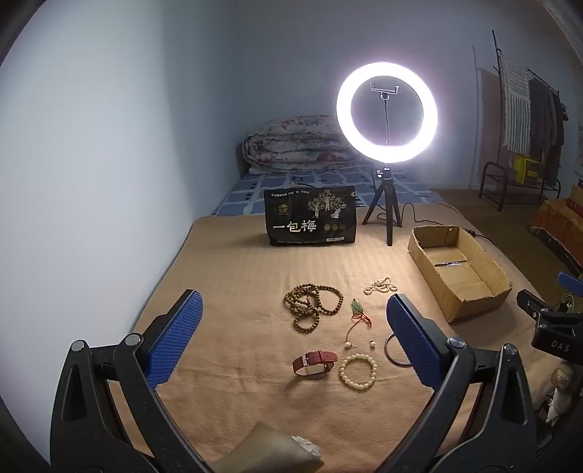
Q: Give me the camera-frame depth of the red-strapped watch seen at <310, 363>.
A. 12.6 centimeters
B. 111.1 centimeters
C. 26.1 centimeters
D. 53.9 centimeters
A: C
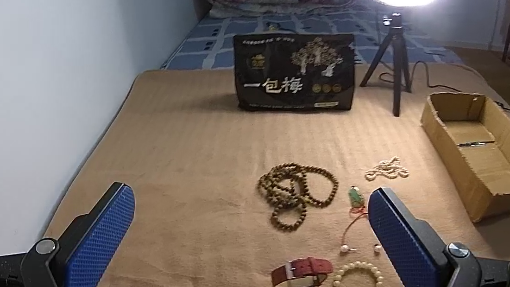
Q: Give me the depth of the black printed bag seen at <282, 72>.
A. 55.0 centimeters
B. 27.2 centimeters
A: A
